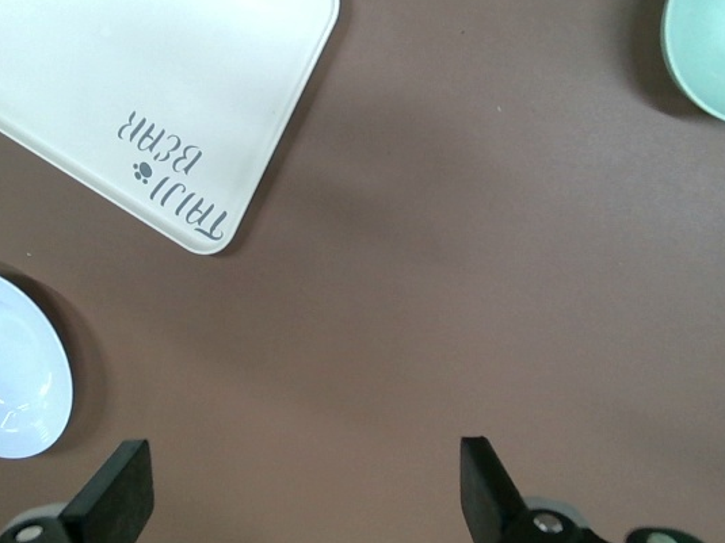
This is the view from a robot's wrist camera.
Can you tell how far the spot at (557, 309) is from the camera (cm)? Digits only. 43
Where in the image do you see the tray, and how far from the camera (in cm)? (122, 62), 45 centimetres
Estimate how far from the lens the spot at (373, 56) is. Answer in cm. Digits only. 41
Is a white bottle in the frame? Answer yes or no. No
